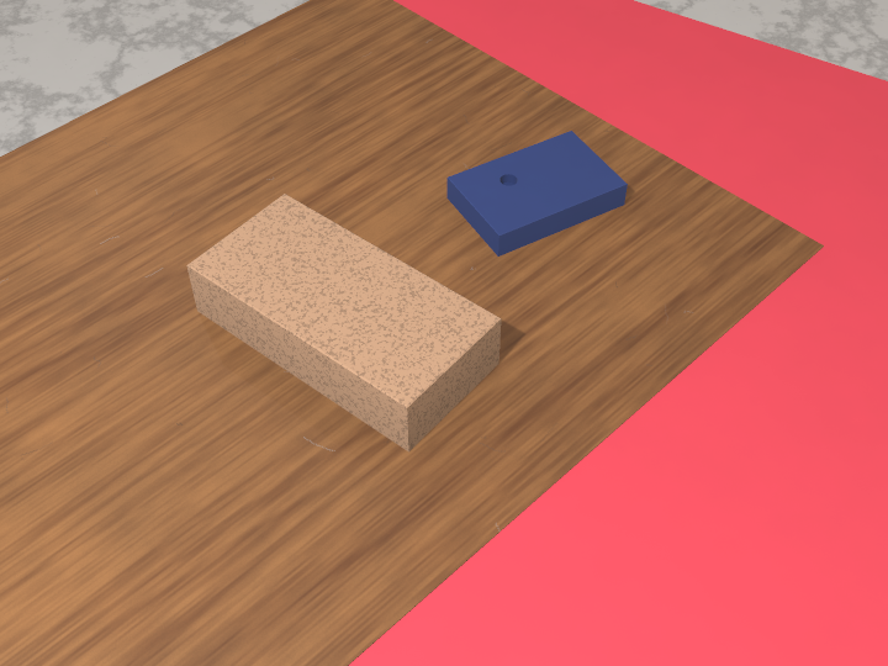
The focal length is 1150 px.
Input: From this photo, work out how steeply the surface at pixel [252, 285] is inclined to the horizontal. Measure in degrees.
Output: 0°.
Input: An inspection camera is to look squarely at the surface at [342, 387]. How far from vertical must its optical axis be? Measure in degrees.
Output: 90°.
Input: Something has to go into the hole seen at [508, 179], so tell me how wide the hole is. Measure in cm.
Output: 1.2cm.
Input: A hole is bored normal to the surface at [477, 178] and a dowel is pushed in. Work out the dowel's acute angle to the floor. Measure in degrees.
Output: 90°.
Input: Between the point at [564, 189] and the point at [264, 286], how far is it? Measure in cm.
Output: 21.0cm.
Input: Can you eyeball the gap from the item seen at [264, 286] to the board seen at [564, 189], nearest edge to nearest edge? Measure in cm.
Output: 7.1cm.
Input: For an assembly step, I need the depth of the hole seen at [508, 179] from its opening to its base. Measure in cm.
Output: 0.7cm.
